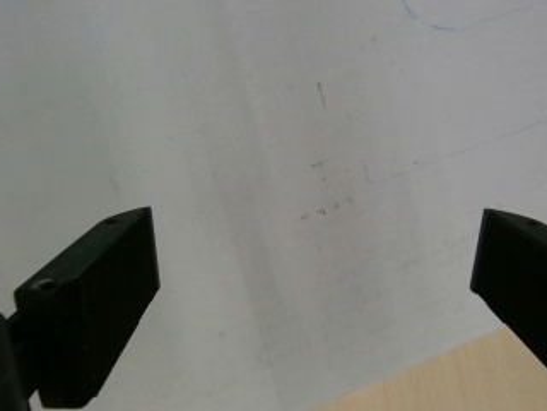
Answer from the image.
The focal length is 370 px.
Operator: What distance separates the spot at x=293, y=240 from the spot at x=534, y=221 in inches? Return JSON.
Robot: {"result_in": 5.6}
Operator: So how far away from us is the spot at x=60, y=26 in this picture in inches? Return JSON.
Robot: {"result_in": 7.5}
Operator: Would the spot at x=110, y=322 be farther from the viewpoint than the spot at x=472, y=214? Return JSON.
Robot: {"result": false}
Operator: What's the distance to the spot at x=479, y=141 from the camera position in inches? Return JSON.
Robot: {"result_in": 9.0}
Operator: How much farther off is the spot at x=293, y=240 than the spot at x=534, y=221 in inches? Return JSON.
Robot: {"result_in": 5.2}
Operator: What's the z-distance of the spot at x=522, y=262 from the camera in inches? Return JSON.
Robot: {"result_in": 3.2}
Operator: Say how far the spot at x=522, y=262 is from the spot at x=60, y=26. (in inches) Return JSON.
Robot: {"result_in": 8.7}
